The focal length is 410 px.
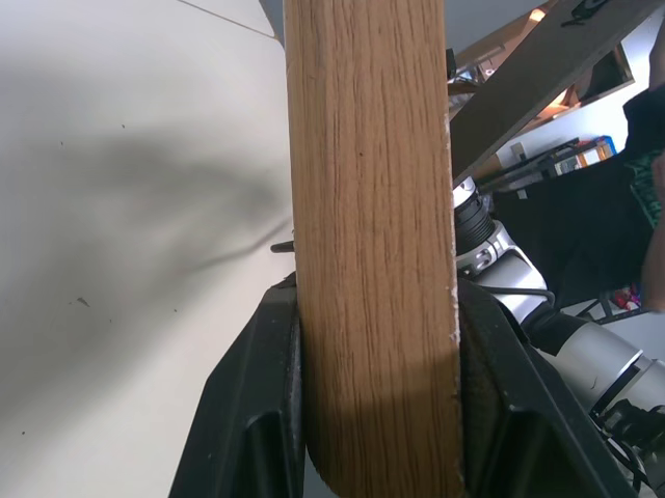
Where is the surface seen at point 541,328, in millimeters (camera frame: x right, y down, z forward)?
(174, 64, 334)

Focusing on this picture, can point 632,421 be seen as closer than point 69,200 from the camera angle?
No

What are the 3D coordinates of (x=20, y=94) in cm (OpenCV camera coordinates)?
(-16.1, -8.1, 20.9)

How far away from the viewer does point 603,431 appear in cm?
28.2

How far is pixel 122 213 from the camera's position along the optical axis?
0.786 feet

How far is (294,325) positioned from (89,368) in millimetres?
160

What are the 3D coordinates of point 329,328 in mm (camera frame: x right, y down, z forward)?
(0, 13, 70)

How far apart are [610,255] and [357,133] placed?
1073mm

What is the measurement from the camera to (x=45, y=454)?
16.2 cm

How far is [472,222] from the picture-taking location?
0.304 meters

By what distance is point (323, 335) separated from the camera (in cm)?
7.2

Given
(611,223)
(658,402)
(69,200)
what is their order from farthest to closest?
(611,223)
(658,402)
(69,200)

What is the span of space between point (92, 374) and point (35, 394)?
0.082 feet

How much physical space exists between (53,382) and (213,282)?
0.124 m

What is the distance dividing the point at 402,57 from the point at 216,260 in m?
0.247

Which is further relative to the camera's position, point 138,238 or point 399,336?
point 138,238

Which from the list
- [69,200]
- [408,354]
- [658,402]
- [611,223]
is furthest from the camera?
[611,223]

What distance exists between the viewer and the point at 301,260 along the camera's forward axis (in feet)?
0.262

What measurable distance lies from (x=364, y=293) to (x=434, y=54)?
0.148 ft

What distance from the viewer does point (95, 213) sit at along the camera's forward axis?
0.732 ft

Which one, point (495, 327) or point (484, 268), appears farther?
point (484, 268)

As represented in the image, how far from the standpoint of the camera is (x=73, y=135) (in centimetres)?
22.9

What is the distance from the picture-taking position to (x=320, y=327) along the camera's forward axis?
72mm
